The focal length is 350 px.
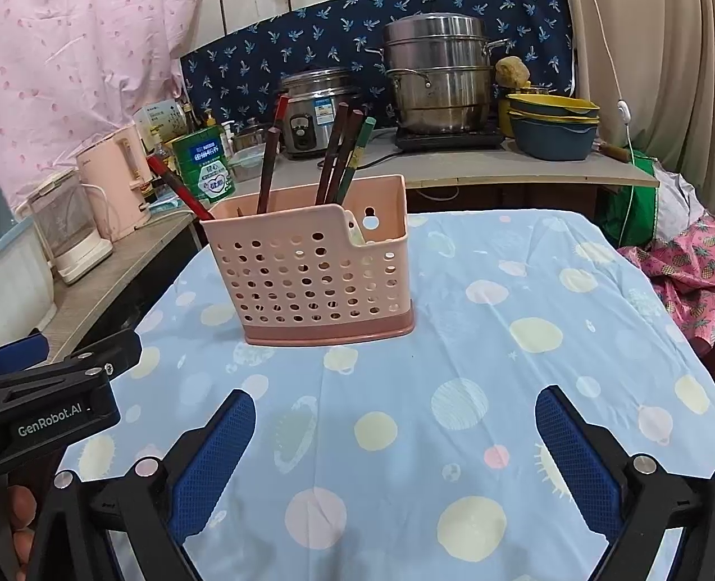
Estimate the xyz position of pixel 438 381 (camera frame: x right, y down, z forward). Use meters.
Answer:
(0.069, 0.079, 0.287)

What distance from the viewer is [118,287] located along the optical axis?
0.487 m

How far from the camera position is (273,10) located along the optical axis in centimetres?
99.3

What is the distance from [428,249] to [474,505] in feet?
1.131

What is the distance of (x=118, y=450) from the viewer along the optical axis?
26.7 cm

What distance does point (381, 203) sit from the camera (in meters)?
0.330

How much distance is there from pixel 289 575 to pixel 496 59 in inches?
47.64

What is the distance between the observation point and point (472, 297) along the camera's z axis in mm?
370

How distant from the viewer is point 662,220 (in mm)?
626

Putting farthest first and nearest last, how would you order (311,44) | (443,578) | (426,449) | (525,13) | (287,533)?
(311,44) → (525,13) → (426,449) → (287,533) → (443,578)

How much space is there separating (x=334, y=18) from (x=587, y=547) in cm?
136.1

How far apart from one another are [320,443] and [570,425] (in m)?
0.221

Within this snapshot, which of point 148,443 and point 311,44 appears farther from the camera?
point 311,44

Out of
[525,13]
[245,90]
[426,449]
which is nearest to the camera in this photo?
[426,449]

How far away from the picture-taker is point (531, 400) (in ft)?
0.817

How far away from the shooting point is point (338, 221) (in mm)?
278

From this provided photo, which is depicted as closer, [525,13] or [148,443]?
[148,443]

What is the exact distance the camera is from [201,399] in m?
0.313

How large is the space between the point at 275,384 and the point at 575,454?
28.6 centimetres

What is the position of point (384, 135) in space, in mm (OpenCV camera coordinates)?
(81, -522, 1088)

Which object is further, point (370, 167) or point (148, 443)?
point (370, 167)

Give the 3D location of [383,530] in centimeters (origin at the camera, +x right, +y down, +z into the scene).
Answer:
(1.3, 15.9, 19.2)

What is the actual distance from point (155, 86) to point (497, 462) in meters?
1.451
